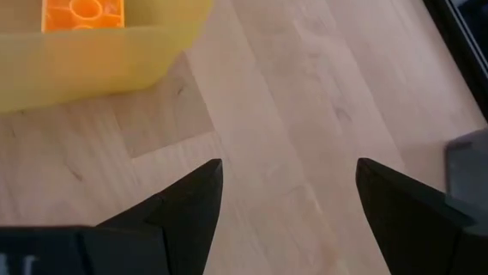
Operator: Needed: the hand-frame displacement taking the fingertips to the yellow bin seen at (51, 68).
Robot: Left by 8.1 cm; up by 4.0 cm; back by 0.4 cm.
